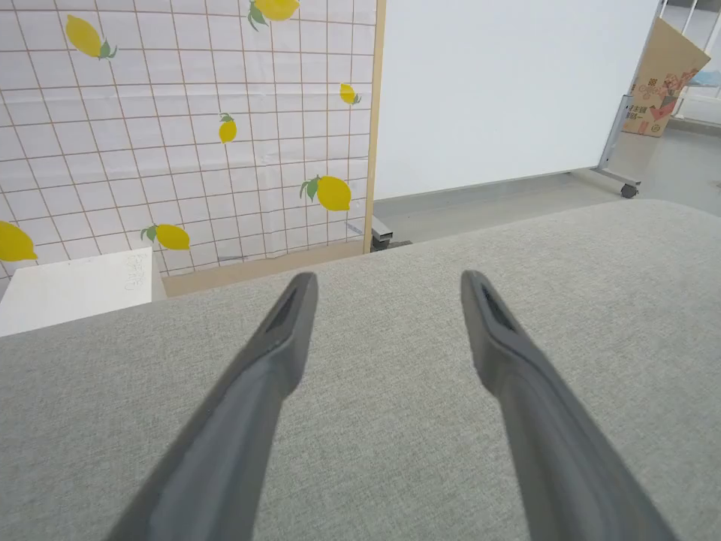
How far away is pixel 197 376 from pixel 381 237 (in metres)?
0.736

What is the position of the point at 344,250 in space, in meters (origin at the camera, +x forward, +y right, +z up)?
(0.898, -0.040, 0.052)

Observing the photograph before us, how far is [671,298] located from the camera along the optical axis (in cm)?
29.1

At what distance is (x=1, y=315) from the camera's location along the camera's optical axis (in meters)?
0.545

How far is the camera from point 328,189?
79.2 centimetres

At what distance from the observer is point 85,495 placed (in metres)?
0.159

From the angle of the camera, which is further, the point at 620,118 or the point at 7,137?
the point at 620,118

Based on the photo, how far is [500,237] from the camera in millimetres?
381

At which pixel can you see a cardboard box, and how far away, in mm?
[664, 80], 2110 mm

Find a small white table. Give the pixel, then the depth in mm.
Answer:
[73, 288], 599 mm

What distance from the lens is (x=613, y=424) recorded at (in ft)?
0.639

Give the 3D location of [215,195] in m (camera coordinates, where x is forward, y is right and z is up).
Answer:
(0.700, -0.277, 0.145)

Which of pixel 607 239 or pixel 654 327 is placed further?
pixel 607 239

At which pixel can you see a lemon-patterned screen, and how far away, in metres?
(119, 128), 0.576 metres

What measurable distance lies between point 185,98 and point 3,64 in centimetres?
23.2

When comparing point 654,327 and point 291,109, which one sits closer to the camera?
point 654,327

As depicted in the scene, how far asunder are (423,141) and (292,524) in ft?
3.390

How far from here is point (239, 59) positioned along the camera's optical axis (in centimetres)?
59.2

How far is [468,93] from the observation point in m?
1.018

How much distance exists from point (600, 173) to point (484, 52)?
2.882 ft
